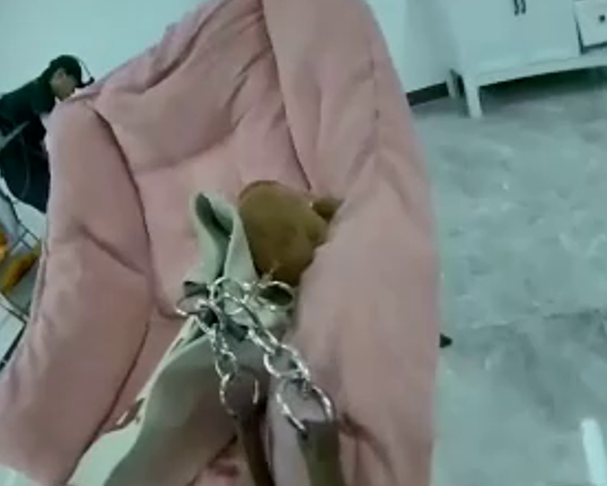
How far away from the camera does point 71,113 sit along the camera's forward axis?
2.010 feet

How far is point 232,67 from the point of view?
0.512m

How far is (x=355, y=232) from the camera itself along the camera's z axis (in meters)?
0.223

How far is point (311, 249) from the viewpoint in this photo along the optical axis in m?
0.239

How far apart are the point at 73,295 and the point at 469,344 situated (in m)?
0.834

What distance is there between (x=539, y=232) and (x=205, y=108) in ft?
3.092

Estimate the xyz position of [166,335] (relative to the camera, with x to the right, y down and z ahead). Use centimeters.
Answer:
(-24.8, 15.7, 55.0)

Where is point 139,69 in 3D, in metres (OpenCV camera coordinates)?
(-0.274, -0.321, 0.552)

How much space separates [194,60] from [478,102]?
1.592m

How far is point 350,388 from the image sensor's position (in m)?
0.121

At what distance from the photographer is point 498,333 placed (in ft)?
2.360

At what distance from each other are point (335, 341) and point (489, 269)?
899 millimetres

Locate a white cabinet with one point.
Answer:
(533, 5)

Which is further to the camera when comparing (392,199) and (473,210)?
(473,210)

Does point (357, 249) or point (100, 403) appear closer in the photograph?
point (357, 249)

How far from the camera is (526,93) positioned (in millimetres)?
1714

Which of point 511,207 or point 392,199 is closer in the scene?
point 392,199

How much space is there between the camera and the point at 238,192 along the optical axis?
1.798 ft
